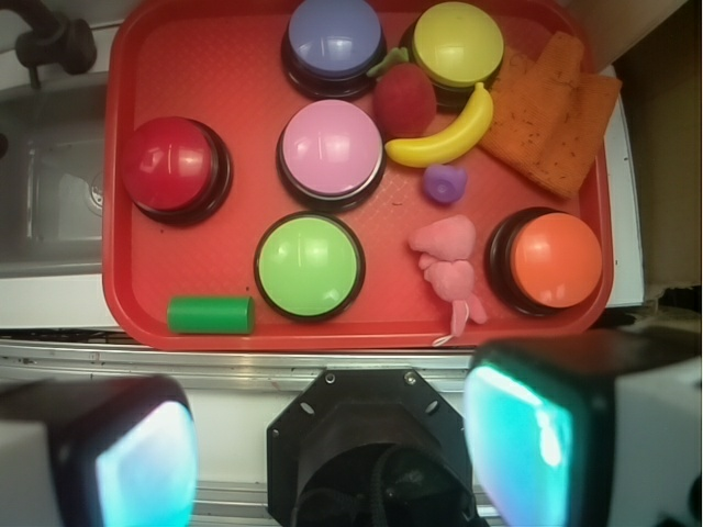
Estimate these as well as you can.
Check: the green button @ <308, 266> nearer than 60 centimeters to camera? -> Yes
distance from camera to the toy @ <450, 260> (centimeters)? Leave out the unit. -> 26.2
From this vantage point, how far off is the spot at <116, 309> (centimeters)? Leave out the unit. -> 27.5
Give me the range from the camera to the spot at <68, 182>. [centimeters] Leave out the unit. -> 29.2
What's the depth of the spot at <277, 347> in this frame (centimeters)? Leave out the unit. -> 27.9
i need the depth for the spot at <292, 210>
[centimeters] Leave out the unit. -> 29.3
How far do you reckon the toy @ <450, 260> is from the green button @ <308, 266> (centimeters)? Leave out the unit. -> 10.3
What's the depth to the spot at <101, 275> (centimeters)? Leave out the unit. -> 28.9
